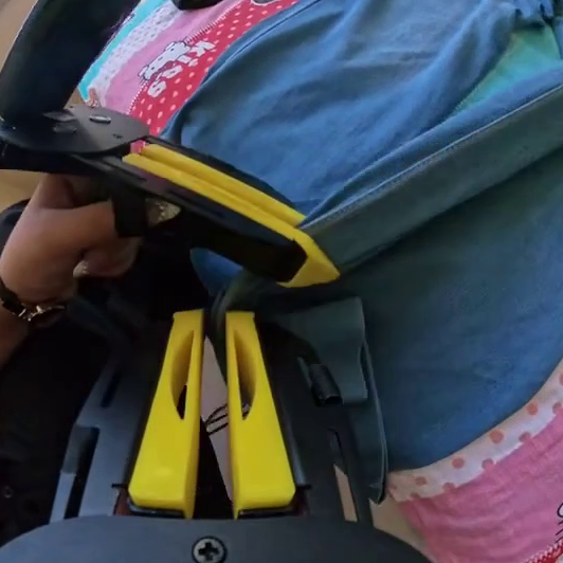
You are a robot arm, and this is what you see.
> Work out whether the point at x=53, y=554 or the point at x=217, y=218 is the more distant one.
The point at x=217, y=218.
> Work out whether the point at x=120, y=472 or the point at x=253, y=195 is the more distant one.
The point at x=253, y=195.
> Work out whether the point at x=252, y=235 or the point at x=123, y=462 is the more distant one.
The point at x=252, y=235.
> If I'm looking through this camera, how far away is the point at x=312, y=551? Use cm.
Roughly 4.0cm.
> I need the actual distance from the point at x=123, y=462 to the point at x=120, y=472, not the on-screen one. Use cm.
Roughly 0.3cm.
